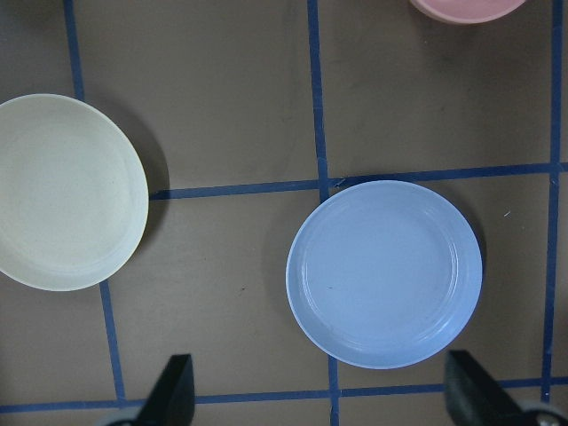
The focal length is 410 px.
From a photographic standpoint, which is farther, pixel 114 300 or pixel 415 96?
pixel 114 300

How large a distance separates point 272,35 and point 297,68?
0.04 m

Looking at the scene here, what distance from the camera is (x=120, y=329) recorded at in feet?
1.53

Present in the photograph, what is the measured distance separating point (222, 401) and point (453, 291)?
28.9cm

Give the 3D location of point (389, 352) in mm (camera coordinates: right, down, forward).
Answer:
(113, 153, 452)

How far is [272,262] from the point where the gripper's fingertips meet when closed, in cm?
29.2

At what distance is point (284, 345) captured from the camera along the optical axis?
1.526 feet

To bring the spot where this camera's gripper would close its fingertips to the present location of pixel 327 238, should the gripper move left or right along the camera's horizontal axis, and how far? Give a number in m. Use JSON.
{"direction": "right", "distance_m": 0.033}

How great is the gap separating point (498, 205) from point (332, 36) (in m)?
0.25

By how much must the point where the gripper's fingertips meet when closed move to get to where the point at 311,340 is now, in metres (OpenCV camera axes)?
(0.017, 0.085, 0.303)

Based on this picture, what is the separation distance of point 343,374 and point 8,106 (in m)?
0.45

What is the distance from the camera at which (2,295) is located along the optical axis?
46.5 cm

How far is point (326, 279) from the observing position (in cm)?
44.8

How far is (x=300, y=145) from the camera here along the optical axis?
1.414ft

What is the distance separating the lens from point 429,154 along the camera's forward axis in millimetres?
429

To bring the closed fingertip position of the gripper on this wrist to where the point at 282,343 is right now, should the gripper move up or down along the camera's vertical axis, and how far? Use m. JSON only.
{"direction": "down", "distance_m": 0.089}

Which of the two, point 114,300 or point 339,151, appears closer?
point 339,151

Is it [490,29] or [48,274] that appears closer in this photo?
[490,29]

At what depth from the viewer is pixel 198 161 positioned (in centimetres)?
43.6

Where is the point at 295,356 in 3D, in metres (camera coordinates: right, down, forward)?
(0.011, 0.162, 0.467)

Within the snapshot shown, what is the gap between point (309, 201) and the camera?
0.44 meters

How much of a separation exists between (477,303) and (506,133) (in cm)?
18.4

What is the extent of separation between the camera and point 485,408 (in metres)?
0.12

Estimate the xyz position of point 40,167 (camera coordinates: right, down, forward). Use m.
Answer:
(-0.259, -0.048, 0.434)

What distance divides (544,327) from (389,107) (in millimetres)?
296
